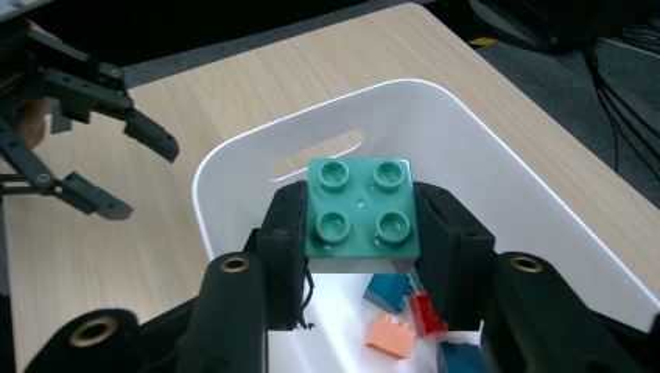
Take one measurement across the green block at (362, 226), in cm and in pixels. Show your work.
True size ≈ 3.4 cm
Endpoints: (362, 159), (362, 272)
Apparent size = 272 - 159 = 113 px
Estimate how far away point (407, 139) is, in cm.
27.6
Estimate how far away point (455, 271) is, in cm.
7.3
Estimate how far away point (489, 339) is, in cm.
6.9
